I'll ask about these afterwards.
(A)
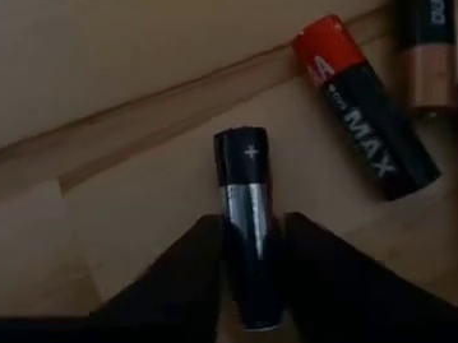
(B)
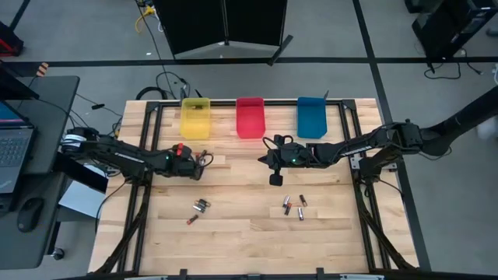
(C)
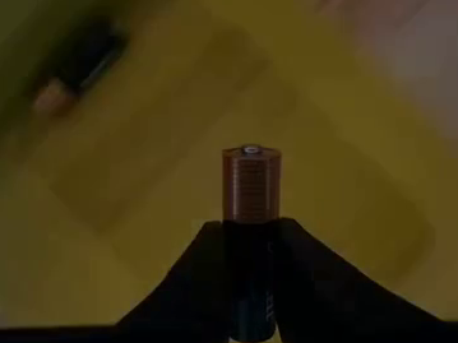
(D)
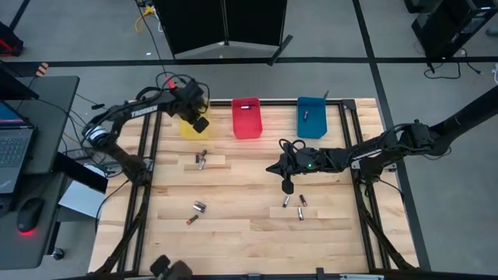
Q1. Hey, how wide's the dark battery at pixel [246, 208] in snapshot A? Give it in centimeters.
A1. ~1.2 cm.

